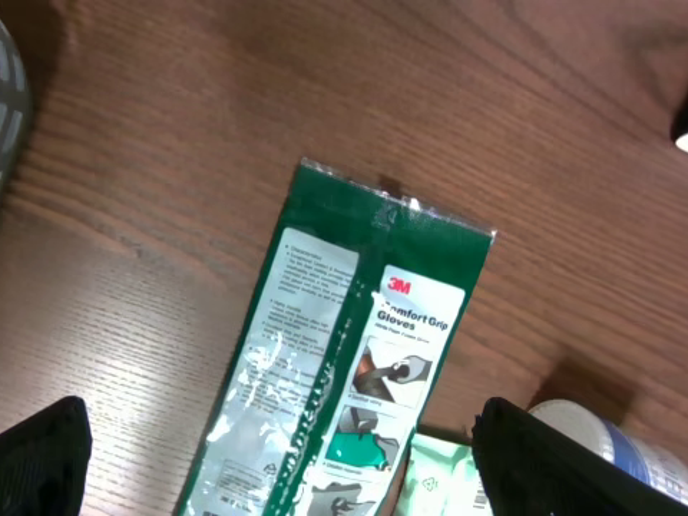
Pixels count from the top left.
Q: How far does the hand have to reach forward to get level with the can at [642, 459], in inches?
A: The can at [642, 459] is 5.2 in ahead.
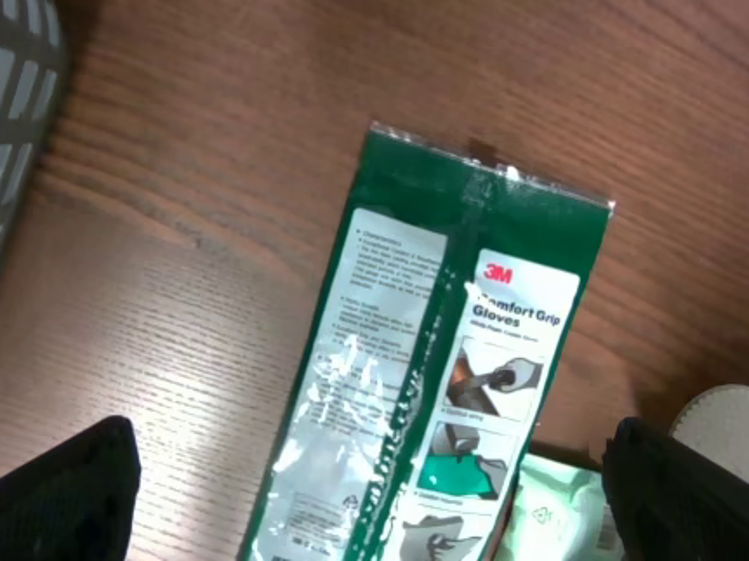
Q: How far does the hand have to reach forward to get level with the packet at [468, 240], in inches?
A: The packet at [468, 240] is 7.8 in ahead.
